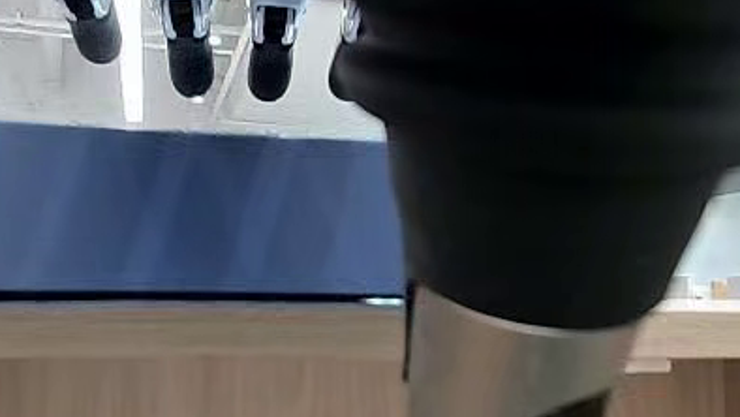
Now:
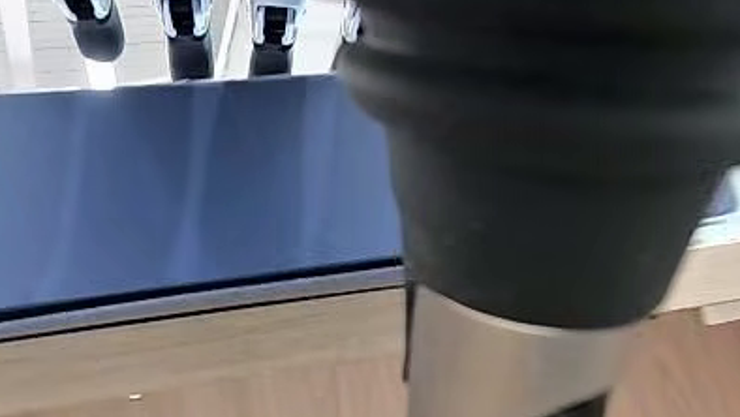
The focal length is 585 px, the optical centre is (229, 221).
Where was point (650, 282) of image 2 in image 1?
on the gripper
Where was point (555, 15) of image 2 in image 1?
on the gripper
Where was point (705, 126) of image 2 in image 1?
on the gripper
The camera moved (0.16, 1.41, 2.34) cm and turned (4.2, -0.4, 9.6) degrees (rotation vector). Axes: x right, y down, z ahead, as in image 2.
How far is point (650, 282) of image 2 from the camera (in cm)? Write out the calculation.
Same point in image 1: it moves with the camera, so can't triangulate
Depth by eye ≈ 5.5 cm
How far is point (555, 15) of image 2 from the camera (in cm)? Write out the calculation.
Same point in image 1: it moves with the camera, so can't triangulate
Depth by eye ≈ 4.5 cm
